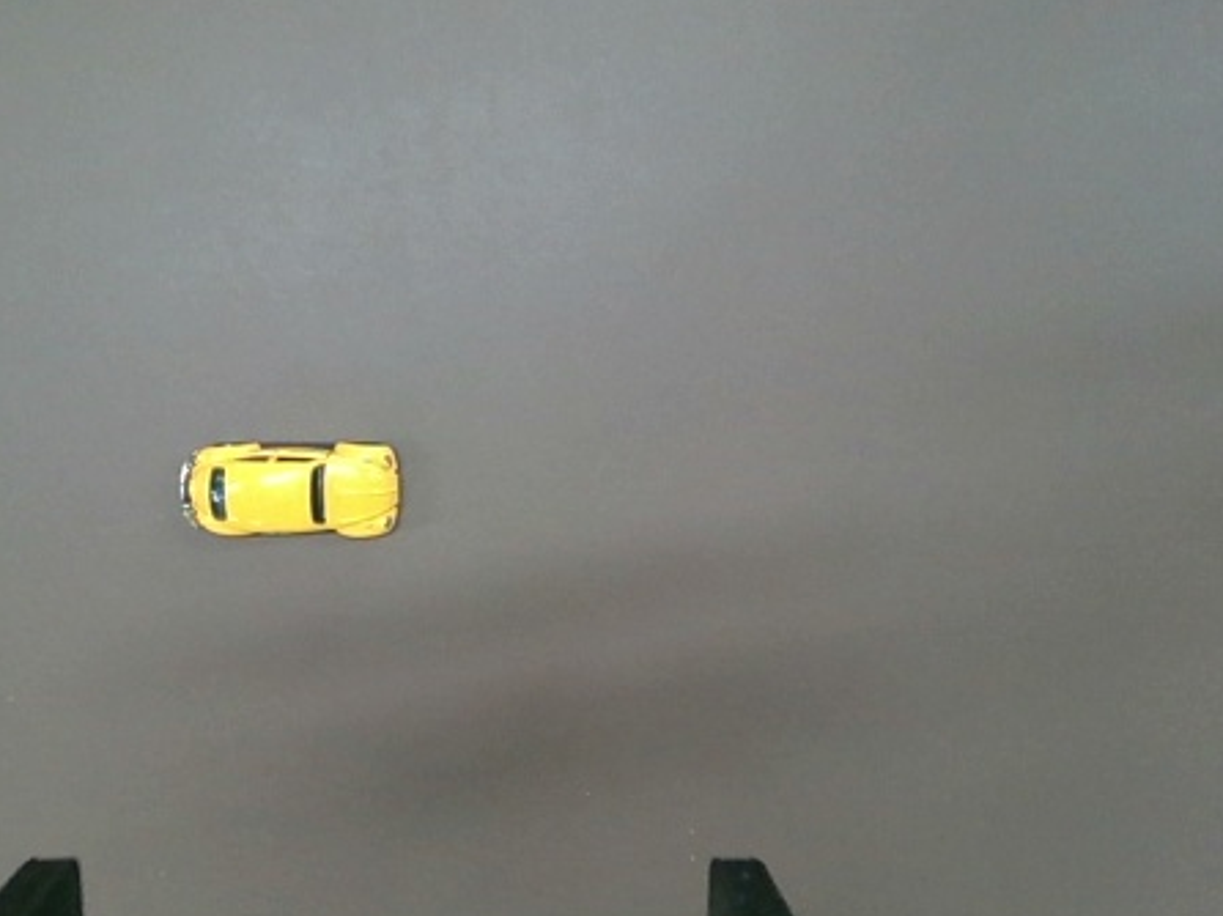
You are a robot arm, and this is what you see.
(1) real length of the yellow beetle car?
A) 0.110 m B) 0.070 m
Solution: A) 0.110 m
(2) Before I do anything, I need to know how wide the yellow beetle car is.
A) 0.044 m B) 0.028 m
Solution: A) 0.044 m
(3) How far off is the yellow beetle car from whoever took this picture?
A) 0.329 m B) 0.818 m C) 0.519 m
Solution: C) 0.519 m
